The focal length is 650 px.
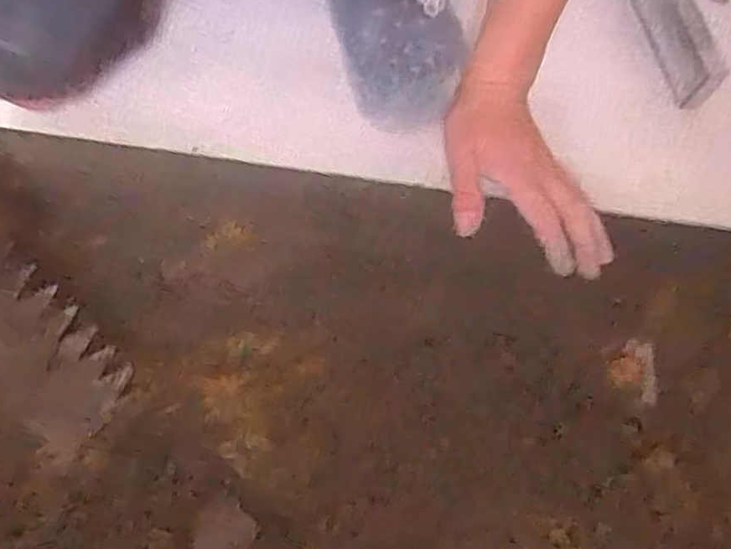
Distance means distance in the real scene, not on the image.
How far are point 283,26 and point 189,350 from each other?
32.0cm

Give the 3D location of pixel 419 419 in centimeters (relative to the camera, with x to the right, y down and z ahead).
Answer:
(4.8, 12.8, 57.5)

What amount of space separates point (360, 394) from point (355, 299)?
0.288 ft

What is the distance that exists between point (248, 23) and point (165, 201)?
0.612 ft

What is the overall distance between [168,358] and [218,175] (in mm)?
179

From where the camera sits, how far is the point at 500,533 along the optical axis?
0.496m

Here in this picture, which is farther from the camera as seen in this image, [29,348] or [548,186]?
[29,348]

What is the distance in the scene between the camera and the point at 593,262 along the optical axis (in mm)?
487

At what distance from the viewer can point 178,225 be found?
628 mm

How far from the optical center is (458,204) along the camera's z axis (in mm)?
497

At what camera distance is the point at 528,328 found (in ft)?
1.908

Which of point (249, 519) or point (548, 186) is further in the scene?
point (249, 519)

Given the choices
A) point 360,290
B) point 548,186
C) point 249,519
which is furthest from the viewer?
point 360,290

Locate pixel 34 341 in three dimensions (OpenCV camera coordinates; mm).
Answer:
(-312, 63, 622)

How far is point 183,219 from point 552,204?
0.345 m

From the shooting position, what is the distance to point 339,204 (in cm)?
61.7

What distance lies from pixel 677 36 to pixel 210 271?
18.91 inches

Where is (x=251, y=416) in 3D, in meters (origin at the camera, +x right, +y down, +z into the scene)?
(-0.104, 0.130, 0.600)

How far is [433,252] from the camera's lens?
1.981 feet

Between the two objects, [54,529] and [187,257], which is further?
[187,257]

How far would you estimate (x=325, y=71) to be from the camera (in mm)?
615

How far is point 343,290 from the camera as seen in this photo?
2.023 feet

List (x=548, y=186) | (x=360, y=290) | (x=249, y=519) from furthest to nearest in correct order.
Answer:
1. (x=360, y=290)
2. (x=249, y=519)
3. (x=548, y=186)
